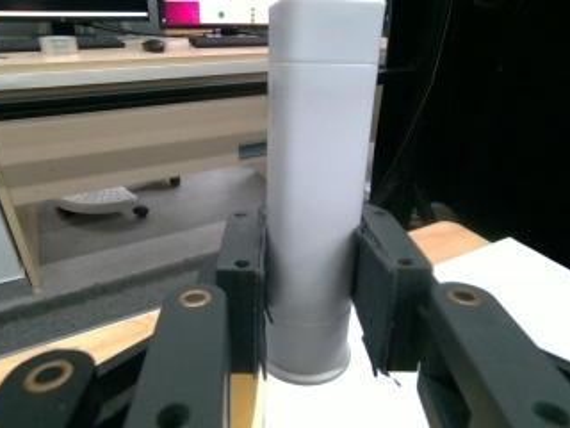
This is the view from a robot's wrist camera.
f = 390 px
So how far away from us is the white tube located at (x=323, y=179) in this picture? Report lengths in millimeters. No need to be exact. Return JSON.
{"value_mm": 87}

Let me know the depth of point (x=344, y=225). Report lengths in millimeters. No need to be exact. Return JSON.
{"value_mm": 91}

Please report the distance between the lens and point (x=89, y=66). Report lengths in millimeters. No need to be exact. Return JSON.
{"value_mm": 1054}

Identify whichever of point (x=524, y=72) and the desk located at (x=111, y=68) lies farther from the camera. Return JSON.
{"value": "point (x=524, y=72)"}

